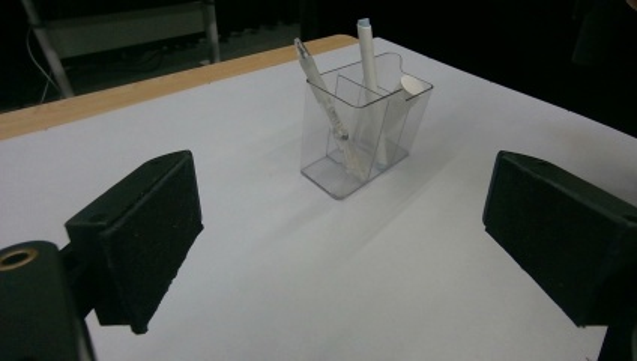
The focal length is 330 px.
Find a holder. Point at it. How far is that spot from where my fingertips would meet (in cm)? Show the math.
Where the fingertips would meet: at (347, 186), depth: about 11.2 cm
Holder: at (350, 155), depth: about 28.6 cm
Forward = object depth - fingertip depth = 28.6 - 11.2 = 17.4 cm
Right of the fingertips: about 1.8 cm
Down from the fingertips: about -2.4 cm
Straight-line distance = sqrt(forward^2 + right^2 + down^2) = sqrt(17.4^2 + 1.8^2 + (-2.4)^2) = 17.7 cm
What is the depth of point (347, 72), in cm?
31.1
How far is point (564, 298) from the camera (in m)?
0.075
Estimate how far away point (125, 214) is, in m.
0.062
